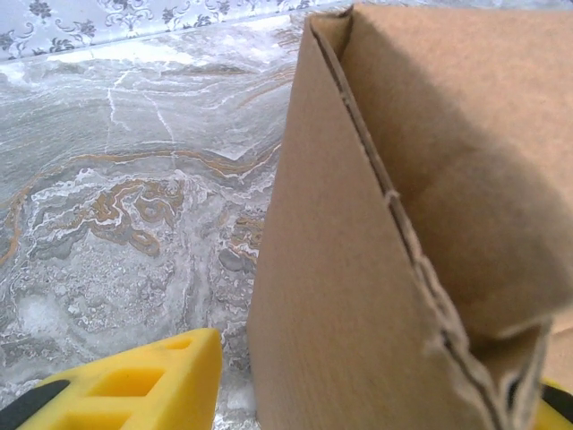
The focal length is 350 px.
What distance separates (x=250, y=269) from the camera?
0.649 feet

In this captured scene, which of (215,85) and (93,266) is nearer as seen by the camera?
(93,266)

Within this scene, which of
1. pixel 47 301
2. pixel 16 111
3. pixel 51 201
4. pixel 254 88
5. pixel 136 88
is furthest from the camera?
pixel 254 88

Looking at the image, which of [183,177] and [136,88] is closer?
[183,177]

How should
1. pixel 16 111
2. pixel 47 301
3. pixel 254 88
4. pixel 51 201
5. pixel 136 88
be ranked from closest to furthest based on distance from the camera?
pixel 47 301 → pixel 51 201 → pixel 16 111 → pixel 136 88 → pixel 254 88

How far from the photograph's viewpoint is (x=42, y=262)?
17.2cm

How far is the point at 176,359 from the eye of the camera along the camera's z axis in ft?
0.236

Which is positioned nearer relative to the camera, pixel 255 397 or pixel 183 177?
pixel 255 397

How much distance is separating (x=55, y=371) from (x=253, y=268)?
0.334 feet

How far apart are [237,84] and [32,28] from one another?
141 mm

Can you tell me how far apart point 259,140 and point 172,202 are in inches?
2.97

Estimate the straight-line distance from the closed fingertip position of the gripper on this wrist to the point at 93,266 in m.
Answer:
0.132

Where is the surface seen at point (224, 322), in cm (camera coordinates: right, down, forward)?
(-3.4, 5.5, 18.1)

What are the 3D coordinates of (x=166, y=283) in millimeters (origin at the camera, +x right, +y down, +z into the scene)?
(-64, 35, 182)

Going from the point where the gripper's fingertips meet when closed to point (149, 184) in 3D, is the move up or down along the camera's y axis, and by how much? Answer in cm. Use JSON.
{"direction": "up", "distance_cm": 5.4}

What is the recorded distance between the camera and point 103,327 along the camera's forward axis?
0.542ft

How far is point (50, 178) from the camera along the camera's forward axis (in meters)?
0.193

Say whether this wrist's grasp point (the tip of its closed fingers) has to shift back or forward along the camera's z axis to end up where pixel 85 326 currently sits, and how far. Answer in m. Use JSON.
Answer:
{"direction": "forward", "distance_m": 0.071}

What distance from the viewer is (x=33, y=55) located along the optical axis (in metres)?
0.253

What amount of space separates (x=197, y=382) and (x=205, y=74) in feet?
0.780

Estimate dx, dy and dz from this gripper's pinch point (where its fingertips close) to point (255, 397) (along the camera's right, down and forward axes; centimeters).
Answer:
(-1.8, 5.2, 7.4)

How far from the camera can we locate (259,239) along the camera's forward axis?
20.7cm

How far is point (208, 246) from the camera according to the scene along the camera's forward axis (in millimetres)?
198

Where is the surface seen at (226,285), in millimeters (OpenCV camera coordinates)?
(-35, 38, 190)

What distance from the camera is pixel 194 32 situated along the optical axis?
280 millimetres

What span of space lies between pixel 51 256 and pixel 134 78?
0.442 ft

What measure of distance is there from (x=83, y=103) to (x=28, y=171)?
0.057 m
